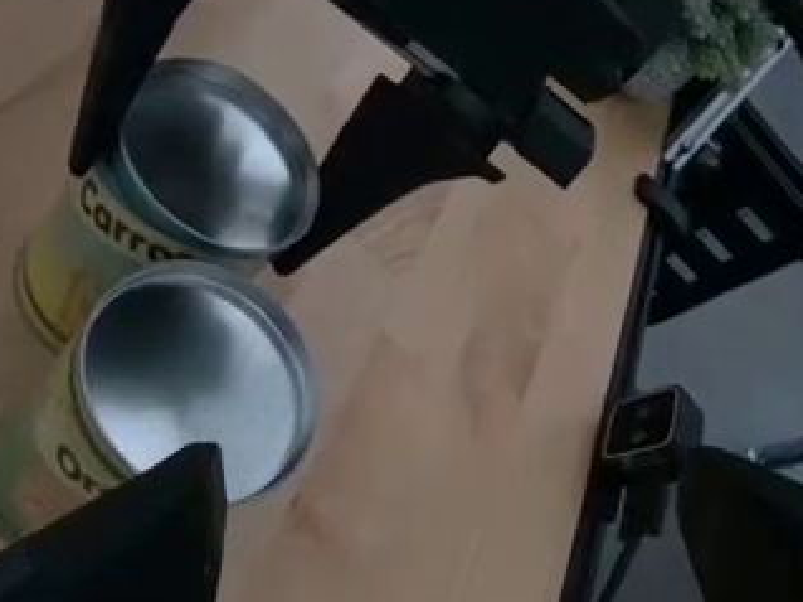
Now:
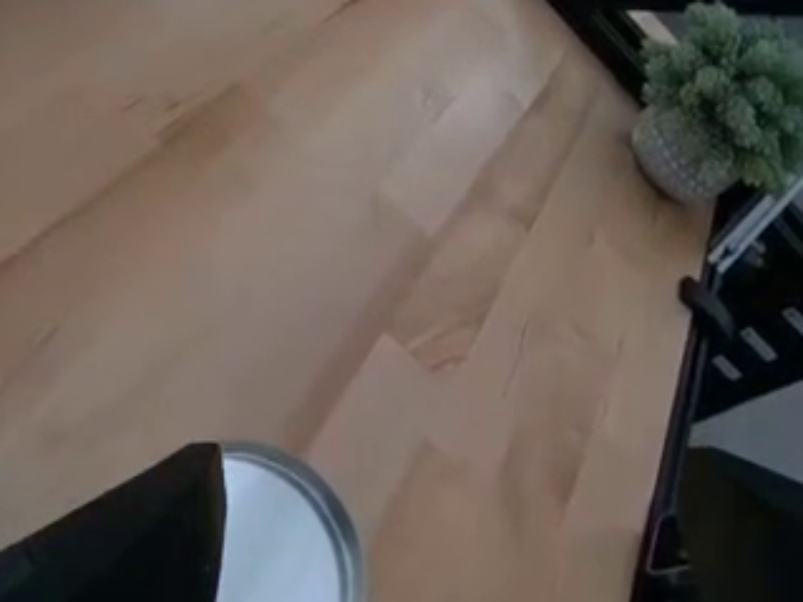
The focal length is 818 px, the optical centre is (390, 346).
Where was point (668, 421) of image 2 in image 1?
[623, 315]
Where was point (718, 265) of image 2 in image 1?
[674, 163]
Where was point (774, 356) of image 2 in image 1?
[728, 257]
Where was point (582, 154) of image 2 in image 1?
hidden
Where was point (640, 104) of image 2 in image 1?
hidden
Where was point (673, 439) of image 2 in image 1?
[628, 332]
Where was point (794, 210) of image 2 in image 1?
[748, 107]
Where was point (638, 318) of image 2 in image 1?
[593, 214]
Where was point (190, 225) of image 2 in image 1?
hidden
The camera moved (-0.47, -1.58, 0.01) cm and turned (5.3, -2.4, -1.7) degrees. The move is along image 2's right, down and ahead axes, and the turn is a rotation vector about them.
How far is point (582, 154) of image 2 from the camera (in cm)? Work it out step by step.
Match in image 1: hidden, so can't triangulate
Depth by eye: about 62.8 cm
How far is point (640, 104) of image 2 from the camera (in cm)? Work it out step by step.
Match in image 1: hidden, so can't triangulate
Depth by eye: about 73.3 cm
